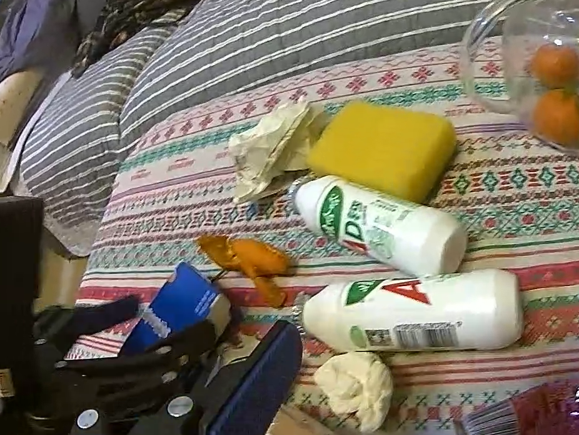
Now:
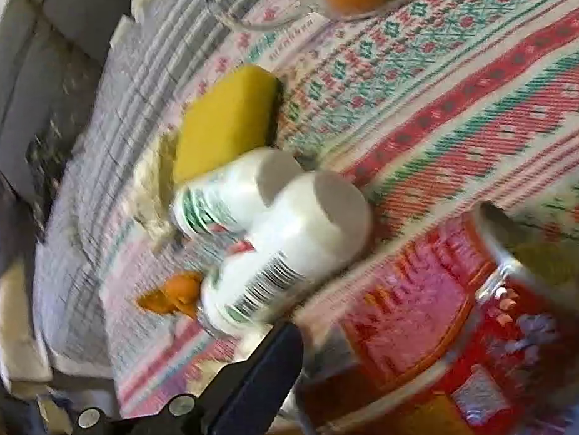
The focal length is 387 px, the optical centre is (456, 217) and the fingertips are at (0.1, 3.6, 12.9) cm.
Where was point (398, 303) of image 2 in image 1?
[558, 412]
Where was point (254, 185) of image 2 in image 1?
[440, 247]
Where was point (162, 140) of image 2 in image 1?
[308, 112]
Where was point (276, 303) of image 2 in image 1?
[408, 348]
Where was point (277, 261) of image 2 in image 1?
[450, 326]
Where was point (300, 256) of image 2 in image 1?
[472, 332]
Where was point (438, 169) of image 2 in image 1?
out of view
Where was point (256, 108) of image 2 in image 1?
[435, 162]
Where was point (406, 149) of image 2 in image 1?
[560, 285]
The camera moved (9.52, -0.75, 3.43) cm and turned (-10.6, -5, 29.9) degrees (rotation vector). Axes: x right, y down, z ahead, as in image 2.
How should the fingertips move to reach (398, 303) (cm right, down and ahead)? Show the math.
Match in image 1: (558, 412)
Lens distortion: too large to triangulate
Depth ~ 10.0 cm
Right of the camera = (x - centre x) * depth / focal length = (398 - 456) * 10.0 / 387 = -1.5 cm
Down from the camera = (y - centre y) * depth / focal length = (303 - 217) * 10.0 / 387 = 2.2 cm
From the fingertips = (right, down, depth) - fingertips = (-1.5, 2.2, 10.0) - (0.1, 3.6, 12.9) = (-1.6, -1.4, -2.9) cm
Between the fingers? no
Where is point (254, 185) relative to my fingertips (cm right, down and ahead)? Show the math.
Match in image 1: (440, 247)
Lens distortion: too large to triangulate
Depth ~ 15.3 cm
Right of the camera ~ -8.9 cm
Down from the camera ~ -1.4 cm
From the fingertips = (right, down, depth) - fingertips = (-8.9, -1.4, 15.3) - (0.1, 3.6, 12.9) = (-9.0, -5.0, 2.4) cm
Between the fingers? no
